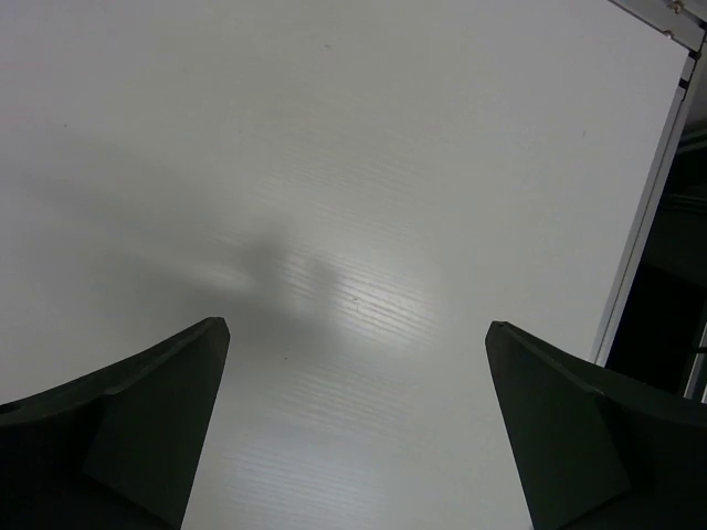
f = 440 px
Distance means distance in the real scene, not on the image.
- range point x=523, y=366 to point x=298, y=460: 233 mm
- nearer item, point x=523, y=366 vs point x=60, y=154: point x=523, y=366
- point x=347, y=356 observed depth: 311 mm
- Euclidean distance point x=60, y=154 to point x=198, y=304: 126 mm
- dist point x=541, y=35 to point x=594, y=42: 49 mm
